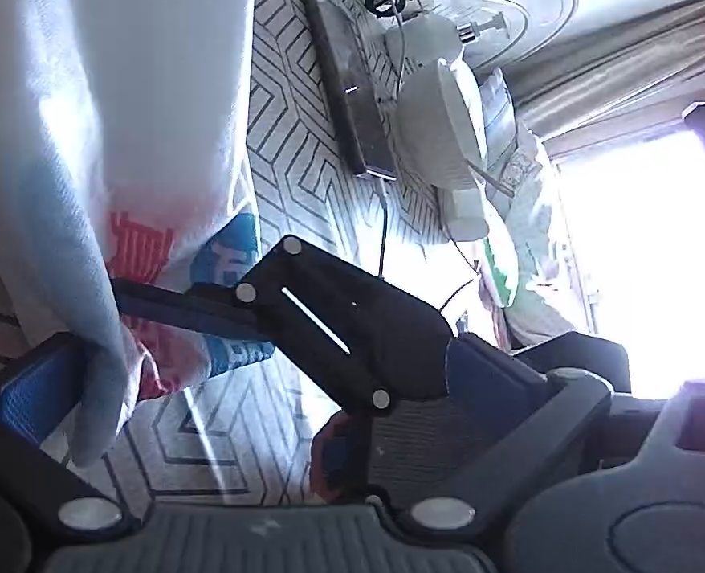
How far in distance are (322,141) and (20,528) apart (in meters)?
0.398

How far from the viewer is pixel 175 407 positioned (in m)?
0.230

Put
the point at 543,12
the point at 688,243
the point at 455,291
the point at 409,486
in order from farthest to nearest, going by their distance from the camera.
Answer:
the point at 688,243, the point at 543,12, the point at 455,291, the point at 409,486

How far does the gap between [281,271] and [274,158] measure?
14.7cm

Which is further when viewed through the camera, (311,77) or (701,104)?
(701,104)

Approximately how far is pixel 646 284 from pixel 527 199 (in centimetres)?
107.0

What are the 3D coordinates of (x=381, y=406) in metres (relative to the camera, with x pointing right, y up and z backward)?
(0.011, -0.044, -0.218)

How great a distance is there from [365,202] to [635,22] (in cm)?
263.3

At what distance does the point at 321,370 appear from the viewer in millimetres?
212

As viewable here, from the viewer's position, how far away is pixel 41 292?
0.146 m

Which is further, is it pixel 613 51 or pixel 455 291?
pixel 613 51

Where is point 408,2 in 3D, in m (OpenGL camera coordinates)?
(0.077, 0.342, -0.675)

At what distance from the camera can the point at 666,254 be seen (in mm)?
2676

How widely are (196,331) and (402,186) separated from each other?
424 mm

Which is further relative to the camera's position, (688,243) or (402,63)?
(688,243)

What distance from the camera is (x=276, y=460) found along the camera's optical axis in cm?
29.0

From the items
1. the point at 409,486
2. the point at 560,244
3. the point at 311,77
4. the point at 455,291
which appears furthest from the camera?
the point at 560,244

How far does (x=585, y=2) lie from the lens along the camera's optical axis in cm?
200.1

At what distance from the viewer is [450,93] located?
649 mm

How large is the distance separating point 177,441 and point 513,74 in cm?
269.6

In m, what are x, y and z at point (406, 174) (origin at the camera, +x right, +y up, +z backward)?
(0.058, 0.116, -0.624)

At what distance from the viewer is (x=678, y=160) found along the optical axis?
102.03 inches

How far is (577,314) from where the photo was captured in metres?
2.347
